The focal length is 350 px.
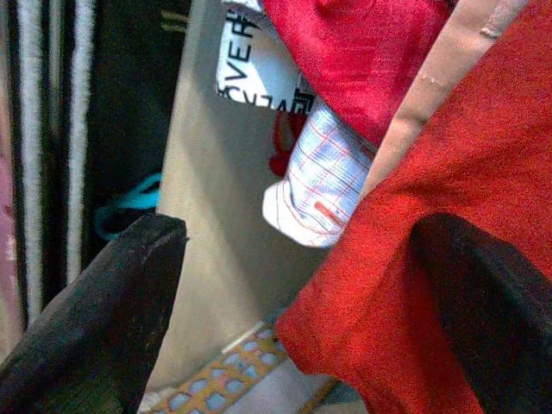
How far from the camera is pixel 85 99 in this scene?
0.30 meters

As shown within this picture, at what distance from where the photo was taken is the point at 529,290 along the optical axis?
63 millimetres

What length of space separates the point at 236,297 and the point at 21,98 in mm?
418

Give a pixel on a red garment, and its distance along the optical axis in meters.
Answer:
(448, 198), 0.096 meters

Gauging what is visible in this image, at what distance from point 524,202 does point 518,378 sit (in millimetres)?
49

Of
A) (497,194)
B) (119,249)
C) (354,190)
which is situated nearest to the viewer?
(119,249)

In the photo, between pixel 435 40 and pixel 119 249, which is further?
pixel 435 40

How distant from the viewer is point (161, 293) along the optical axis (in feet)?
0.27

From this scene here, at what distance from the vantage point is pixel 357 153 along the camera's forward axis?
0.12m

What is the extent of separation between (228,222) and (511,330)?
443 millimetres

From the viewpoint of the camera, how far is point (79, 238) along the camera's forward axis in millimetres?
358

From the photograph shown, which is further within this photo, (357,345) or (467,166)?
(357,345)

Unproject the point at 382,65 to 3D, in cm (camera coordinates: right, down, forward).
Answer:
(3.3, -4.2, 10.7)

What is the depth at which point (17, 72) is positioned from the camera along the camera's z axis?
27.3 centimetres

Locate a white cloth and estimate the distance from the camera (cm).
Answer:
(254, 73), 14.9 cm

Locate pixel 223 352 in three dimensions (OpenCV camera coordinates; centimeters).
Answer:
(-9.4, 26.7, 62.4)

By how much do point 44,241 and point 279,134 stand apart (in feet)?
0.93

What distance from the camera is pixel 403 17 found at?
0.328 feet

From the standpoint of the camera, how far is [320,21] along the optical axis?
11.0 centimetres
